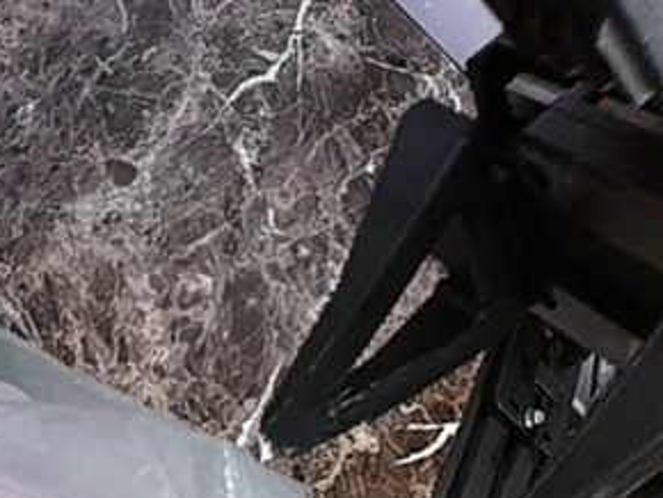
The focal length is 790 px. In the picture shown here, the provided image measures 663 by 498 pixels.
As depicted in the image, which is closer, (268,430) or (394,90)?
(268,430)

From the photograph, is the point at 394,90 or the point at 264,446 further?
the point at 394,90

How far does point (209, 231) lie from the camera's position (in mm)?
395

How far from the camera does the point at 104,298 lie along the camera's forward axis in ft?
1.132

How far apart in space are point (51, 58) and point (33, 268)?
0.117 meters

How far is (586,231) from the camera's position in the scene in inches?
6.48

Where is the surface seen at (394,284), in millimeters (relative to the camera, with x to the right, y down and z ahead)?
(13, 7, 159)

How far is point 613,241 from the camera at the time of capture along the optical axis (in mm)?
149

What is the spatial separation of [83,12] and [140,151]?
8.8cm

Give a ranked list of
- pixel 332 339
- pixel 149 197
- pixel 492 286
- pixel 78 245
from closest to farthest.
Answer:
pixel 332 339 → pixel 492 286 → pixel 78 245 → pixel 149 197

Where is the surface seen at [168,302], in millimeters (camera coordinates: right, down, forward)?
(-77, 26, 365)

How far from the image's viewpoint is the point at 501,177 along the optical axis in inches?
6.80

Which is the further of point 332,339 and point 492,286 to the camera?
point 492,286

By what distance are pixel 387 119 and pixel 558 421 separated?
0.759ft

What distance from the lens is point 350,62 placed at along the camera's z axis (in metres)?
0.520

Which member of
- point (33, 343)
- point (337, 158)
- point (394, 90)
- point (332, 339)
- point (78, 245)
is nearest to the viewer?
point (332, 339)

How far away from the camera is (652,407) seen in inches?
4.54

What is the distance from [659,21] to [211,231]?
314mm

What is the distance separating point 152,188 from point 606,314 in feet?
0.868

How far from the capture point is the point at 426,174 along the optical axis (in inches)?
6.25

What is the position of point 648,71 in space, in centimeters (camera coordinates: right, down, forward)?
(4.9, -2.6, 11.2)

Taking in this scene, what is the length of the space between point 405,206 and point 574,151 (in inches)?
1.41

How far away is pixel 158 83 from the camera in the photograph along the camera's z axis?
412mm
